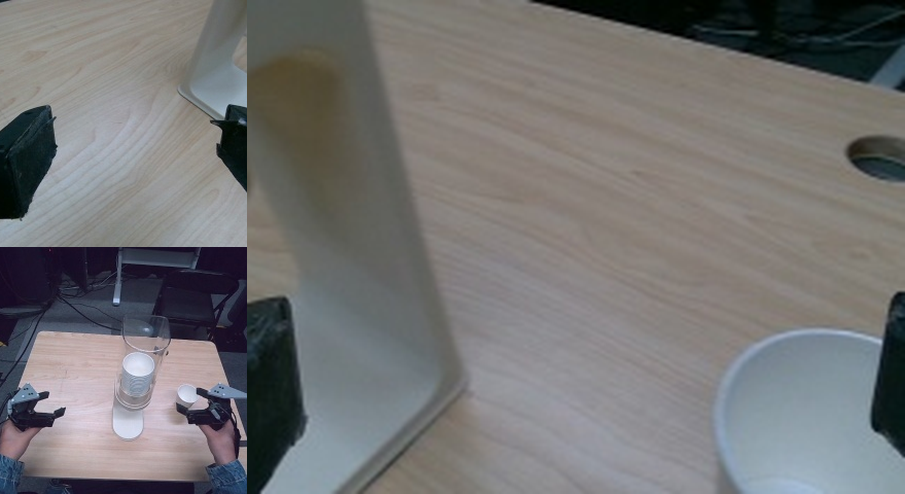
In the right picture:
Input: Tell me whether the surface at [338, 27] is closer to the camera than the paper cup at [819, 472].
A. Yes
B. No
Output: A. Yes
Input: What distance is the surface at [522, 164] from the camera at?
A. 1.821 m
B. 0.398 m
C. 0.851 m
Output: B. 0.398 m
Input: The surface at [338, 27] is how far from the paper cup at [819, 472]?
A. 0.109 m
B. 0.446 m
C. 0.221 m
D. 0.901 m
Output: C. 0.221 m
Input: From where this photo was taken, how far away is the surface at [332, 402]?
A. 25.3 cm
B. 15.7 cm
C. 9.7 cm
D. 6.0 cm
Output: A. 25.3 cm
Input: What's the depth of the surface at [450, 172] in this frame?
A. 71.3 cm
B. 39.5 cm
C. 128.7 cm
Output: B. 39.5 cm
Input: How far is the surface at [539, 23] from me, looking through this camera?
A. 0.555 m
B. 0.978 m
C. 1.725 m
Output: A. 0.555 m
